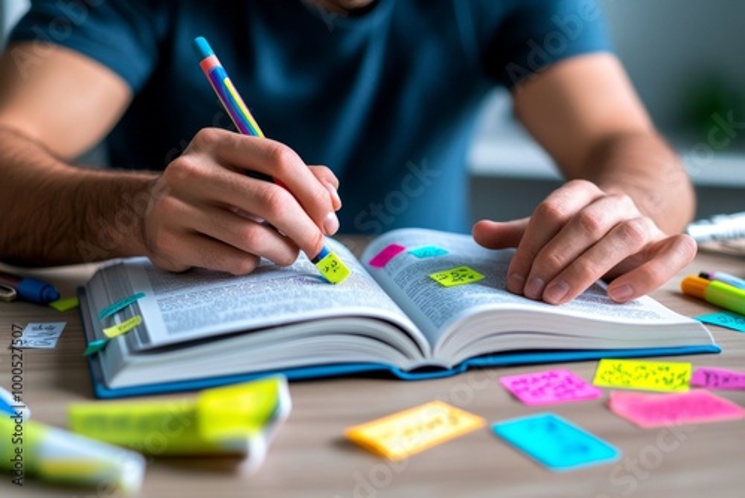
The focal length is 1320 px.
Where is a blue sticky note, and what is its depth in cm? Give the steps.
Position in the image: (555, 442)
Endpoints: (492, 425), (617, 458)
Size in pixels = √((617 − 492)² + (458 − 425)²) = 129 px
Actual size ≈ 6.3 cm
Depth = focal length × actual size / size in pixels = 1320 × 6.3 / 129 = 64.5 cm
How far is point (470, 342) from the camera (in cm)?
73.2
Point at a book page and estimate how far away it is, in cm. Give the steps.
Position in the image: (486, 291)
Endpoints: (361, 258), (689, 321)
Size in pixels = √((689 − 361)² + (321 − 258)²) = 334 px
Actual size ≈ 19.9 cm
Depth = focal length × actual size / size in pixels = 1320 × 19.9 / 334 = 78.6 cm
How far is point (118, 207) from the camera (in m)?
0.86
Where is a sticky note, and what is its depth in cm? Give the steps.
Position in the image: (413, 430)
Endpoints: (349, 439), (482, 418)
Size in pixels = √((482 − 349)² + (439 − 418)²) = 135 px
Actual size ≈ 6.6 cm
Depth = focal length × actual size / size in pixels = 1320 × 6.6 / 135 = 64.5 cm
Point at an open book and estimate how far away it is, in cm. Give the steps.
Position in the image: (356, 318)
Endpoints: (84, 322), (696, 322)
Size in pixels = 696 − 84 = 612 px
Actual size ≈ 34.0 cm
Depth = focal length × actual size / size in pixels = 1320 × 34.0 / 612 = 73.3 cm
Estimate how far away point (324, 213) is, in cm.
76.2
